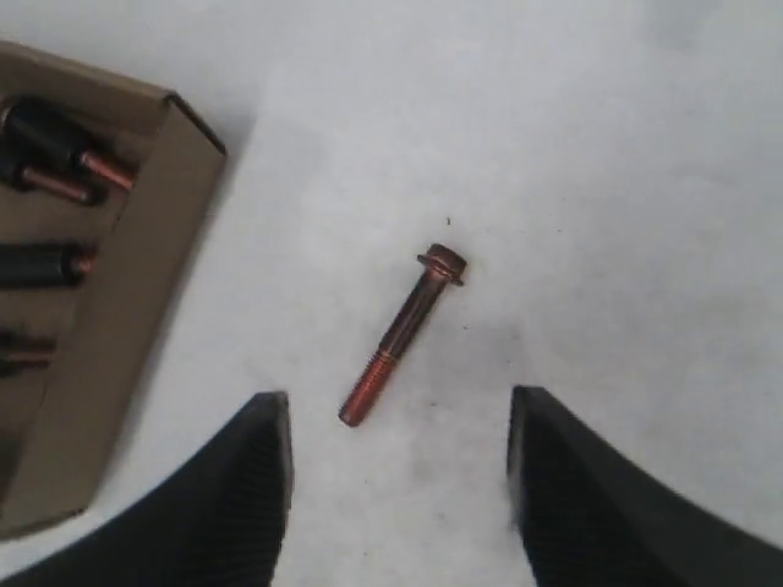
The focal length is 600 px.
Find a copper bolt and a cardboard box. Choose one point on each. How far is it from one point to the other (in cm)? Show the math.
Copper bolt: at (403, 336), depth ≈ 23.1 cm
Cardboard box: at (111, 318), depth ≈ 21.2 cm
Difference in the image plane ≈ 10.2 cm
Depth difference = 23.1 - 21.2 = 1.9 cm
Total distance = √(difference in the image plane² + depth difference²) = √(10.2² + 1.9²) = 10.4 cm
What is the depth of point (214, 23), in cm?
27.7
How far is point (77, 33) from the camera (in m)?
0.283
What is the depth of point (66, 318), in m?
0.245
